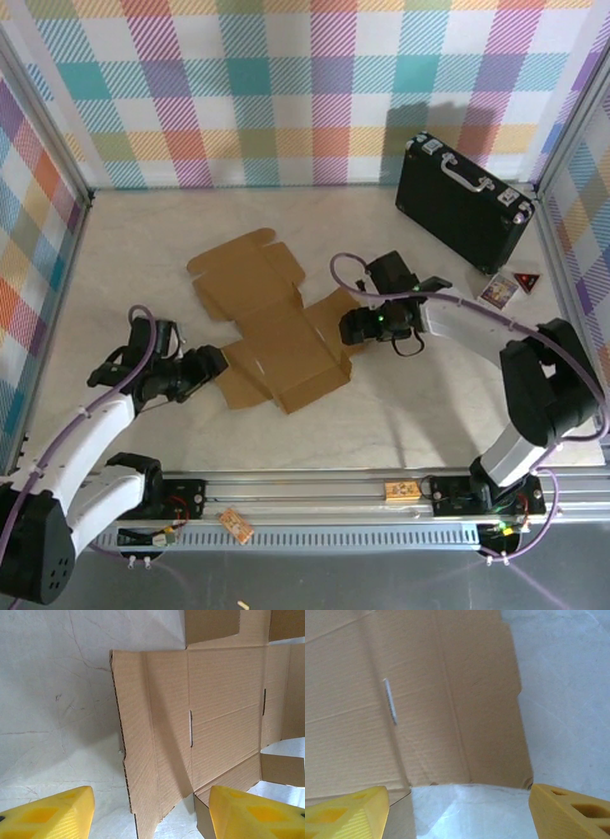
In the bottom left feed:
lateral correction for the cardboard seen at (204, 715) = right
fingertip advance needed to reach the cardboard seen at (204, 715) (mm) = 113
